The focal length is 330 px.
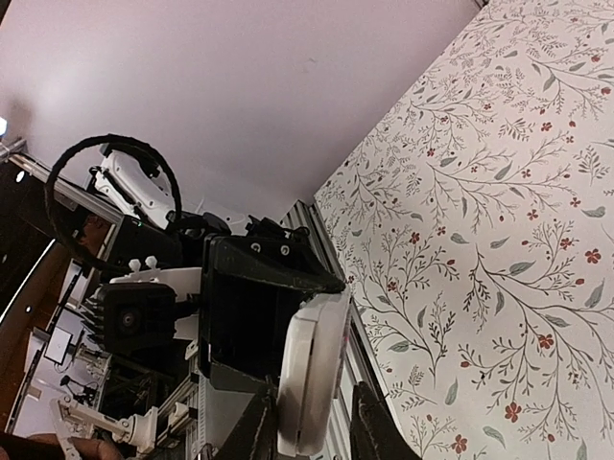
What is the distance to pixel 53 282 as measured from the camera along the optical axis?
3.524m

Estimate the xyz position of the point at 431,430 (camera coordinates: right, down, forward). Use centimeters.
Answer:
(13.0, 21.5, 28.6)

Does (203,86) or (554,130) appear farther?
(203,86)

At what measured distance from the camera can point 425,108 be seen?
1.943 feet

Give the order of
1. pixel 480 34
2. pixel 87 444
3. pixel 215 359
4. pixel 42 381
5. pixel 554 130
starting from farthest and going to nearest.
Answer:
pixel 42 381
pixel 87 444
pixel 480 34
pixel 554 130
pixel 215 359

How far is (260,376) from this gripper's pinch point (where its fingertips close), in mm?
93

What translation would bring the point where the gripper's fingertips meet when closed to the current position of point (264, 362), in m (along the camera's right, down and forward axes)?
(-0.030, 0.036, 0.107)

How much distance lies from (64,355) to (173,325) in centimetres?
366.1

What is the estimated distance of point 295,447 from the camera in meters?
0.089

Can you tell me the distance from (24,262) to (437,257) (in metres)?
4.967

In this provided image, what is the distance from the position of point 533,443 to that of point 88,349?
354.8 centimetres

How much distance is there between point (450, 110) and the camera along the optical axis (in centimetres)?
52.7

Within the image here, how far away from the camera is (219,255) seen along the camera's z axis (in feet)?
0.624

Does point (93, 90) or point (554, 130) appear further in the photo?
point (93, 90)

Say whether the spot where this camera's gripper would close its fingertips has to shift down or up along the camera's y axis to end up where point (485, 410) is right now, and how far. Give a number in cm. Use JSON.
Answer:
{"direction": "down", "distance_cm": 12.6}

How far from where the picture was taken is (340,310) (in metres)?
0.113

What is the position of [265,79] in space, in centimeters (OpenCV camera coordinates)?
(-9.6, -33.3, 67.7)

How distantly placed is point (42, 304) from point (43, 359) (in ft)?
3.670

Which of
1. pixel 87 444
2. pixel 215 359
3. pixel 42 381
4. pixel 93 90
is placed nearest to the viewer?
pixel 215 359

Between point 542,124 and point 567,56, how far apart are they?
5.79 inches

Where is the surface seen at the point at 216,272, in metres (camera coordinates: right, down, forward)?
(-0.057, 0.028, 0.197)

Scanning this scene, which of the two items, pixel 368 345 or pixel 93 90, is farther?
pixel 93 90

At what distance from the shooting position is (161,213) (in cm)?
35.2

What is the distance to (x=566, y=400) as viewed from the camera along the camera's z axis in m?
0.196

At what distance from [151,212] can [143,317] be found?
229 millimetres

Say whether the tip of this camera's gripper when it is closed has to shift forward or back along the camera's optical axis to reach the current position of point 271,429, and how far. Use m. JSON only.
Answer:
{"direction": "back", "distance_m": 0.026}

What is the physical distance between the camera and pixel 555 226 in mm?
285
